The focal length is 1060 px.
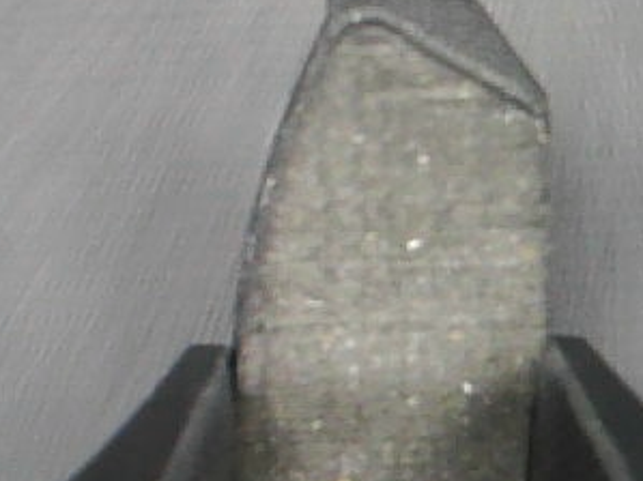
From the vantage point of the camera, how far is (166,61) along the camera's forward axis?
17.2 centimetres

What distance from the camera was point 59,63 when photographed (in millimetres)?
175

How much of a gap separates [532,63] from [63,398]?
0.298ft

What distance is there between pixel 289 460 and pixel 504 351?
0.085ft

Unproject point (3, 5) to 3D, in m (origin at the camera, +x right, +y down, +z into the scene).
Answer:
(-0.053, -0.039, 0.177)

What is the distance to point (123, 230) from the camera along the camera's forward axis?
6.78 inches

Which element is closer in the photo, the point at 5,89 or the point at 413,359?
the point at 413,359

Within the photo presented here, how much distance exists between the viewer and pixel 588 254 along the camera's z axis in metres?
0.160

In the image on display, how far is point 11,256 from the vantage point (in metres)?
0.176

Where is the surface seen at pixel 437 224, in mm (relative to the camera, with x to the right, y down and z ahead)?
(12, -2, 113)

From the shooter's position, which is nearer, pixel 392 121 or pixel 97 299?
pixel 392 121

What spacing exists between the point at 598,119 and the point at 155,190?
0.233 ft

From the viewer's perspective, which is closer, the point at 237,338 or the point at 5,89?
the point at 237,338

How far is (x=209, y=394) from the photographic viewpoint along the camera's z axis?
0.107 meters

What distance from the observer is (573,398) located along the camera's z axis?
0.334 ft

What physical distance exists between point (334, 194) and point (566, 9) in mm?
68

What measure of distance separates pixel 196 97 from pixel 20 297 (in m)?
0.043

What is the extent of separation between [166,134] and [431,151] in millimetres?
70

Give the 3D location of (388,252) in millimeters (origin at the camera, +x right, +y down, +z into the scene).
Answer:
(7, 1, 113)

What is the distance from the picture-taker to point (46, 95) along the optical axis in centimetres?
17.5

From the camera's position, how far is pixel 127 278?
0.172 m
